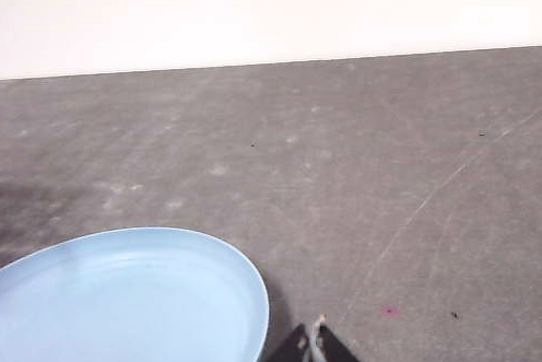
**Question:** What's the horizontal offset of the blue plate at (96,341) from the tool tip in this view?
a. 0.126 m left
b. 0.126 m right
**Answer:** a

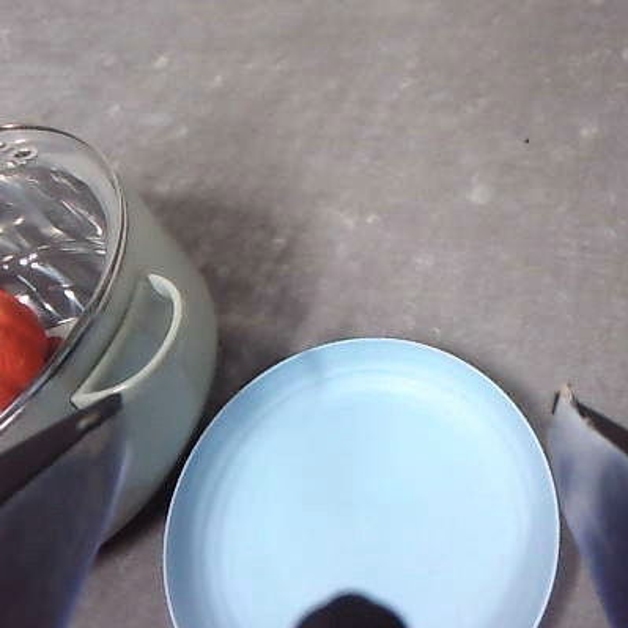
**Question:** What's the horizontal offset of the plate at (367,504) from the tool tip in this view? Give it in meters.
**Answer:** 0.015 m right

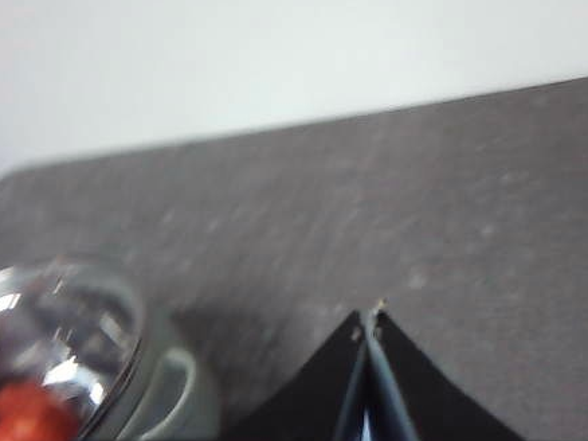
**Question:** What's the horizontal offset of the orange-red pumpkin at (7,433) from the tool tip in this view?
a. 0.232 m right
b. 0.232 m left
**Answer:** b

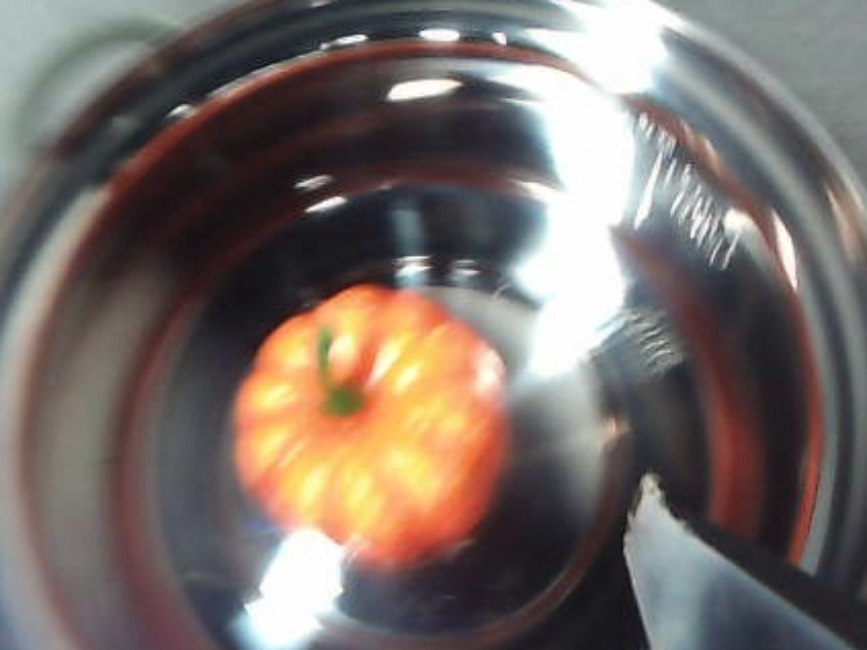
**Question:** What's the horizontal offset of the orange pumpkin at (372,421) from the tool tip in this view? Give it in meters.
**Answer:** 0.017 m right

